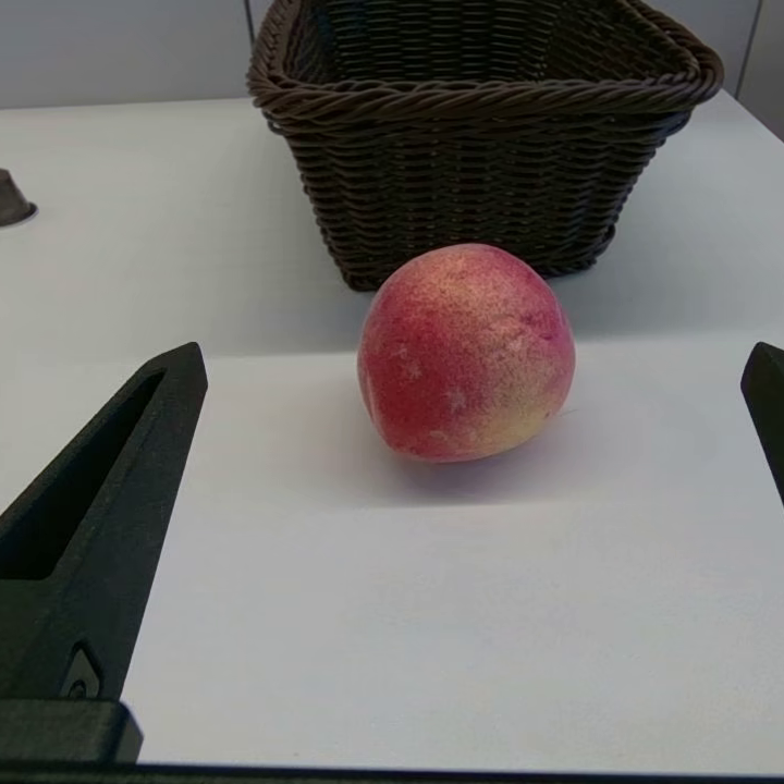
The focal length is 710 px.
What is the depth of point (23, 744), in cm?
6.1
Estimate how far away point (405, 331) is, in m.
0.261
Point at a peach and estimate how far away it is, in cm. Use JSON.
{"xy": [465, 355], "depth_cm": 25.4}
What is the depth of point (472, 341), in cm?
25.4
